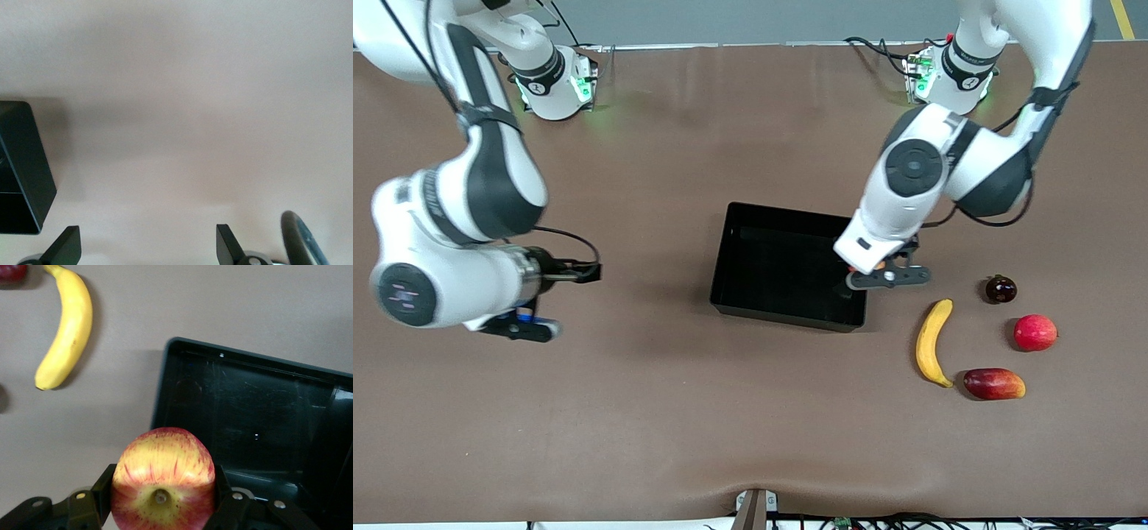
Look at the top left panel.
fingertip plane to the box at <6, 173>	31 centimeters
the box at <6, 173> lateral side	left
